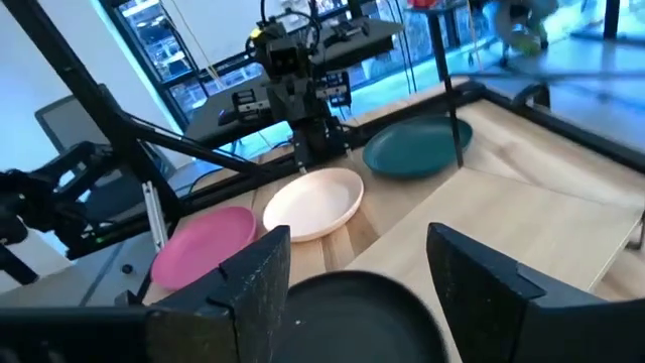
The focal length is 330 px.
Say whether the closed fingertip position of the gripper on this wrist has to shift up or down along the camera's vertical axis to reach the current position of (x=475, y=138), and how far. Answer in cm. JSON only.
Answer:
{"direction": "up", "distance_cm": 9.7}

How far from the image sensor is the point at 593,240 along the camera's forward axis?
303 millimetres

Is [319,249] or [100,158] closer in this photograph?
[319,249]

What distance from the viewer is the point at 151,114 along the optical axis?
3.211 meters

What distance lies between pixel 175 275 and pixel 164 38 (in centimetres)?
320.9

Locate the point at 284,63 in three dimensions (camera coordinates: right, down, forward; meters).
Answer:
(-0.069, -0.185, 0.507)

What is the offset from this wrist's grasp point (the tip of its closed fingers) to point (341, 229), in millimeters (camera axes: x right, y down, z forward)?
(9, 57, 407)

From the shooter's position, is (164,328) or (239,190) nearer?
(164,328)

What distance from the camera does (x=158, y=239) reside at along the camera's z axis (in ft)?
2.201

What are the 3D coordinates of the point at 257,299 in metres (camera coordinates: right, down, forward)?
(-0.016, 0.026, 0.072)

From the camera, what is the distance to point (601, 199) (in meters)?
0.391

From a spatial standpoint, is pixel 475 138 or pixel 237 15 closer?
pixel 475 138

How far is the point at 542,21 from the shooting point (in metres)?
3.075

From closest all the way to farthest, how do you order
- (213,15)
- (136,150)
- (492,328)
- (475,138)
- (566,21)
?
(492,328)
(475,138)
(136,150)
(213,15)
(566,21)

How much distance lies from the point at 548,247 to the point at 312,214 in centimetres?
35.7

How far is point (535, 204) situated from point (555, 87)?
2.735 metres

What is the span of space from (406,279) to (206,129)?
89.1 cm

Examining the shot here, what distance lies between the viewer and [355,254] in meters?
0.459

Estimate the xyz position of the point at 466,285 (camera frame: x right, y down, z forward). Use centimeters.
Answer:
(3.3, 2.5, 7.9)

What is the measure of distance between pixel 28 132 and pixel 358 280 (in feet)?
10.449

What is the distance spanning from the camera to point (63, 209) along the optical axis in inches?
27.61

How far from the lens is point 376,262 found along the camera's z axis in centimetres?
37.3

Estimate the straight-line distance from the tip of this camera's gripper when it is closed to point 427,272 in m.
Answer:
0.260

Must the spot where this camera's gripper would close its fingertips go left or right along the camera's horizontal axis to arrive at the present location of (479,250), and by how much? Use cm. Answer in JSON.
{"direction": "right", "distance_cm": 2.8}

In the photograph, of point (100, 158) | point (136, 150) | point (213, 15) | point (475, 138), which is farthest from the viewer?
point (213, 15)

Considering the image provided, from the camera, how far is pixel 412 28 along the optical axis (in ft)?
10.518

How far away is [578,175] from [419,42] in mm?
3213
